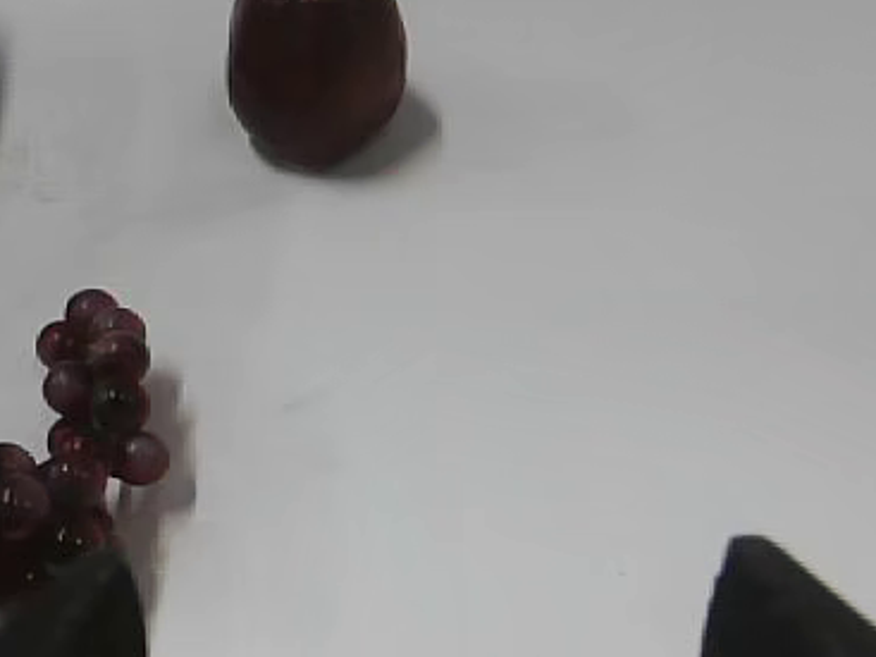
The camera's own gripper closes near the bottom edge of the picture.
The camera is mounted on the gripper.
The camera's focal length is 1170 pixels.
The approach depth from the fingertips to the fruit seen at <318, 34> is about 38 cm.
Lining my fingers up with the fruit seen at <318, 34> takes a sideways move of 4 cm to the left.
In the gripper's camera frame, the direction toward the fruit seen at <318, 34> is up.
